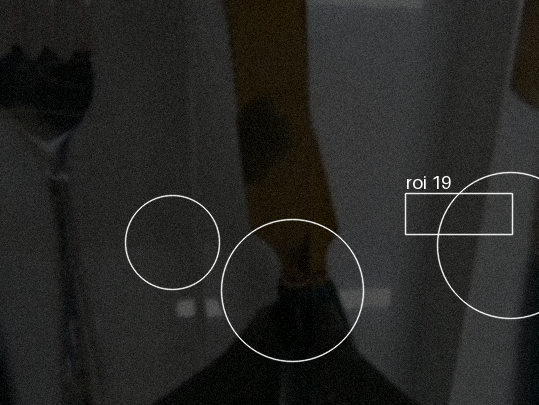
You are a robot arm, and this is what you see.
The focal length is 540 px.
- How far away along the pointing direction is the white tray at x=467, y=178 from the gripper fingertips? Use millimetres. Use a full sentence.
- The approach depth from the fingertips to the white tray at x=467, y=178 is about 42 mm.
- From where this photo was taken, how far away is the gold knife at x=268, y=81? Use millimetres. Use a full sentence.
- The gold knife at x=268, y=81 lies at roughly 116 mm from the camera.
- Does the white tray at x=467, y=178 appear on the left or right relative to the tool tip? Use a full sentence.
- The side of the gripper that the white tray at x=467, y=178 is on is the right.
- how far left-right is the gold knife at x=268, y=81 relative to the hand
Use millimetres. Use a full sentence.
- The left/right gap between the gripper fingers and the gold knife at x=268, y=81 measures 5 mm left.
